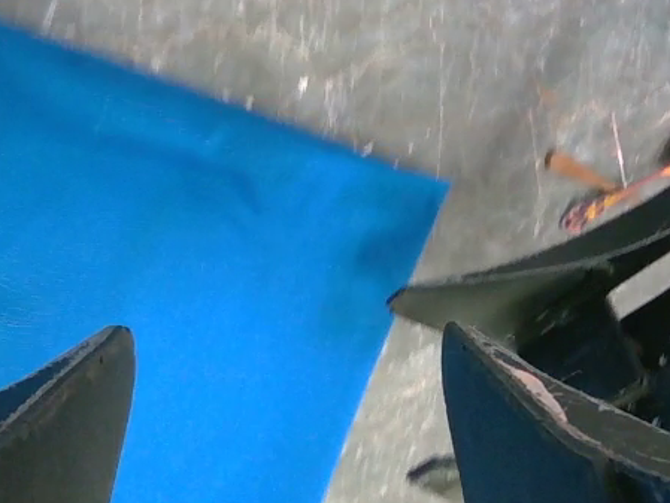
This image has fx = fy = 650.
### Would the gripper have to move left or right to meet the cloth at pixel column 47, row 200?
Pretty sure it's left.

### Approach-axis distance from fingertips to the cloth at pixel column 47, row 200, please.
The cloth at pixel column 47, row 200 is 6.8 cm ahead.

